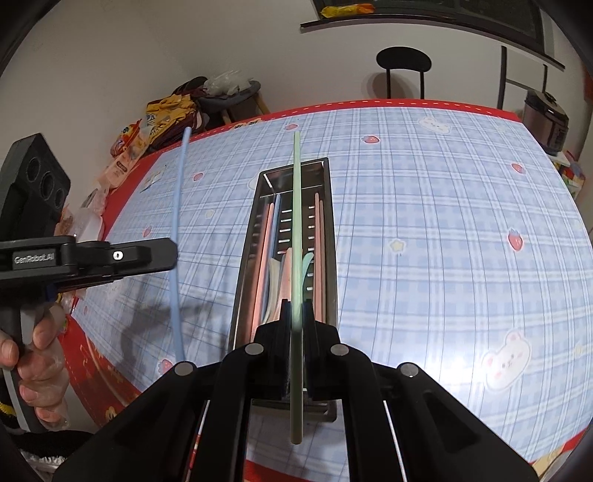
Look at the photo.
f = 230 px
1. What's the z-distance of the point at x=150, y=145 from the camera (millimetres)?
Around 762mm
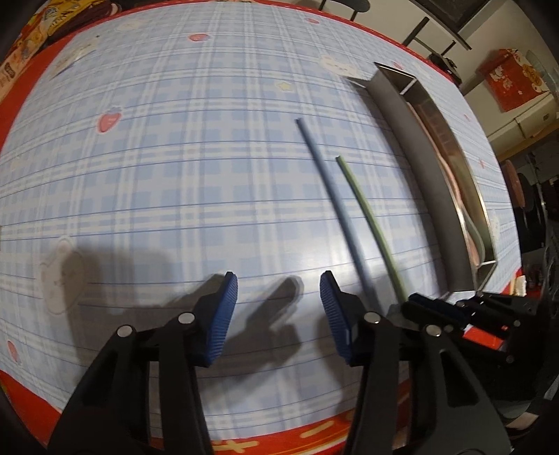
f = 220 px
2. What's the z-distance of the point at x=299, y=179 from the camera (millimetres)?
Around 162mm
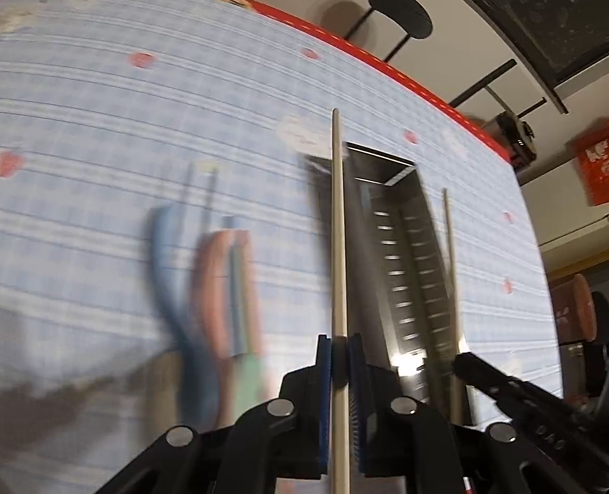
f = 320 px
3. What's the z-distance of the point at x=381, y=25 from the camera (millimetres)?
Around 1011mm
